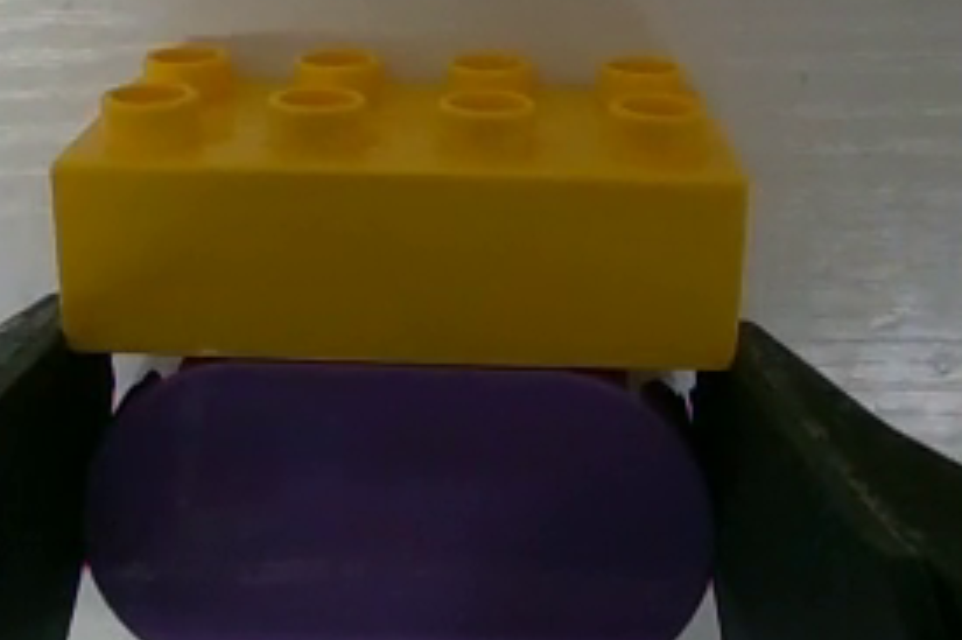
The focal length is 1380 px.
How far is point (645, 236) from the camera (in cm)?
12.3
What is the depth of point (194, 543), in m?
0.132
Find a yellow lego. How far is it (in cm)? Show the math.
Pixel: (334, 211)
Opposite edges: (53, 198), (742, 215)
Apparent size = sqrt((742 - 53)^2 + (215 - 198)^2) = 689 px
Actual size: about 6.2 cm
Distance from the camera = focal length * actual size / apparent size = 1380 * 6.2 / 689 = 12.4 cm
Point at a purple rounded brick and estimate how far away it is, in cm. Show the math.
Pixel: (442, 533)
Opposite edges: (89, 522), (707, 541)
Apparent size = sqrt((707 - 89)^2 + (541 - 522)^2) = 618 px
Actual size: about 5.9 cm
Distance from the camera = focal length * actual size / apparent size = 1380 * 5.9 / 618 = 13.2 cm
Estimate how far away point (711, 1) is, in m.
0.148
